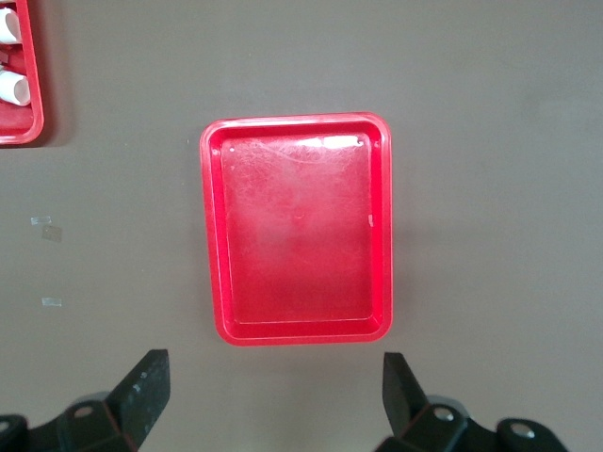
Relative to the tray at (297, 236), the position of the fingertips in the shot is lower.
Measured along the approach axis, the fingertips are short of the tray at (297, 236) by 0.389 m.
